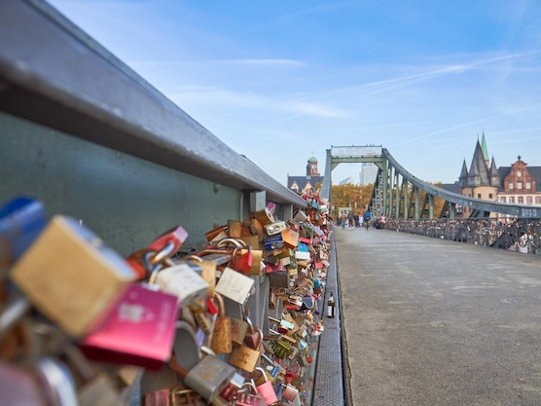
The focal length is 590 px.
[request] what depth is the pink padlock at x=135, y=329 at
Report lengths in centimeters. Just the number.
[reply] 26.9
